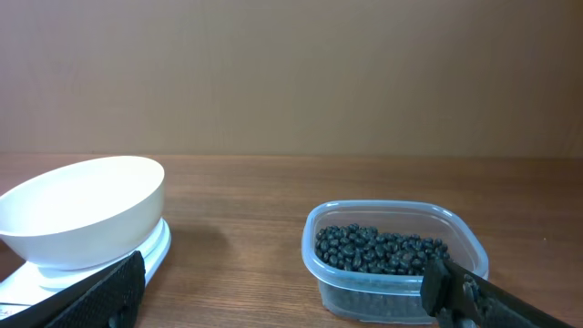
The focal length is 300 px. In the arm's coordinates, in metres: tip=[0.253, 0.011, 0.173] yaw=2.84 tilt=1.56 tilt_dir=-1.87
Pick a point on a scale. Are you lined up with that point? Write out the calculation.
Scale: pixel (35, 282)
Spot straight below the gripper: below the image
Gap right in the image ≈ -0.276 m
Gap up in the image ≈ 0.154 m
Image right, in the arm's axes = (cos(yaw), sin(yaw)) = (cos(2.84), sin(2.84)) = (-0.955, 0.297)
Image up, in the arm's axes = (-sin(yaw), cos(yaw)) = (-0.297, -0.955)
Move = gap right × image right + gap up × image up = -0.276 × (-0.955, 0.297) + 0.154 × (-0.297, -0.955) = (0.218, -0.229) m
New position = tip + move = (0.253, 0.011) + (0.218, -0.229) = (0.471, -0.218) m
Distance to move = √(0.218² + (-0.229)²) = 0.316 m
Lined up (within 0.02 m)? 0.316 ≥ 0.02, so no
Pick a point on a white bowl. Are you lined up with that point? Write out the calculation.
White bowl: pixel (82, 213)
Spot straight below the gripper: below the image
Gap right in the image ≈ -0.269 m
Gap up in the image ≈ 0.237 m
Image right, in the arm's axes = (cos(yaw), sin(yaw)) = (cos(2.84), sin(2.84)) = (-0.955, 0.297)
Image up, in the arm's axes = (-sin(yaw), cos(yaw)) = (-0.297, -0.955)
Move = gap right × image right + gap up × image up = -0.269 × (-0.955, 0.297) + 0.237 × (-0.297, -0.955) = (0.187, -0.306) m
New position = tip + move = (0.253, 0.011) + (0.187, -0.306) = (0.440, -0.295) m
Distance to move = √(0.187² + (-0.306)²) = 0.359 m
Lined up (within 0.02 m)? 0.359 ≥ 0.02, so no
